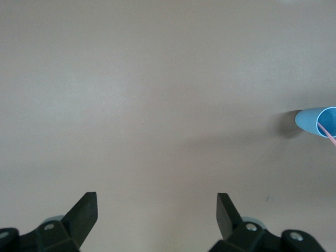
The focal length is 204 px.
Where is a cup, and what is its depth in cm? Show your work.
Location: (314, 121)
Edge pixels: (315, 108), (315, 134)
Size in the image = 134 - 108 = 26 px
Physical size ≈ 6.9 cm
Distance = focal length * physical size / size in the image = 204 * 6.9 / 26 = 54.1 cm
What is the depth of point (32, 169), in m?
0.600
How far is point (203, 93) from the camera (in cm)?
58.4
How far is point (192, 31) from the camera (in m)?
0.561
